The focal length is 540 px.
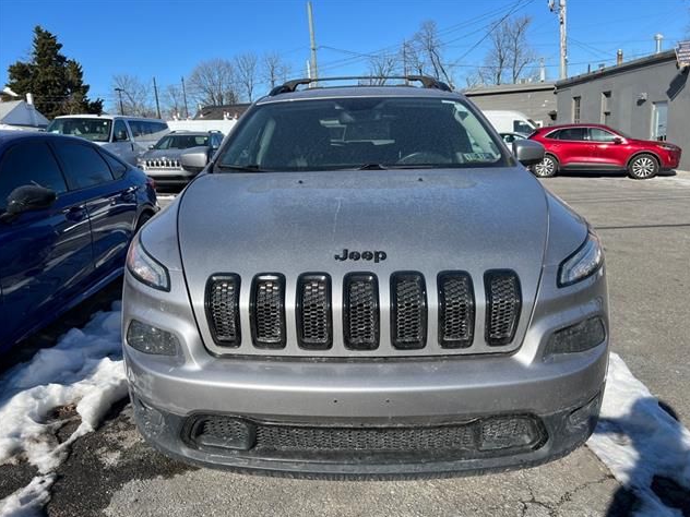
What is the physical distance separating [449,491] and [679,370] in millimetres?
2025

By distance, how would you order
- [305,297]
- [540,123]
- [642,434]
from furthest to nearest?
[540,123]
[642,434]
[305,297]

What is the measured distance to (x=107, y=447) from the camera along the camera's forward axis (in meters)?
2.68

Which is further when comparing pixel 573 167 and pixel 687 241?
pixel 573 167

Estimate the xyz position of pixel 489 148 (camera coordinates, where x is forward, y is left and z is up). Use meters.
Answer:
(3.27, -0.88, 0.66)

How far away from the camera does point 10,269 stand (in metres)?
3.18

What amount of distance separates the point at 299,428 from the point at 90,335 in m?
2.64

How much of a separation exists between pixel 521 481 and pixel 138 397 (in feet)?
5.51

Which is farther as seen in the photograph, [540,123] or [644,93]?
[540,123]

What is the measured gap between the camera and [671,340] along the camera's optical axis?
3.91 m

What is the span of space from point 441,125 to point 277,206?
1.48 metres

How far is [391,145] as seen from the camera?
3.30m

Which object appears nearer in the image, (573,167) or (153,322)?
(153,322)

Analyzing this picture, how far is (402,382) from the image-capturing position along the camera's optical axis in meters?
1.86

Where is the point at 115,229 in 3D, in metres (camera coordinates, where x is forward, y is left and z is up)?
(4.77, 2.03, 0.26)

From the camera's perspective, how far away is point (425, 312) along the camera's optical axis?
1906mm

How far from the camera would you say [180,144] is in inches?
585

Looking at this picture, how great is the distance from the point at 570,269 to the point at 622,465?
3.47 ft

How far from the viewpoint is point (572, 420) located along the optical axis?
2010mm

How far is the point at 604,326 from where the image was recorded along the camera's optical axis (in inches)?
82.1

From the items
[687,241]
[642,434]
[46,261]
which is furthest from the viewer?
[687,241]

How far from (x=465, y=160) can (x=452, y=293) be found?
1443 mm

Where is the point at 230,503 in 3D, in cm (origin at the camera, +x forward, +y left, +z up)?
(228, 48, -104)
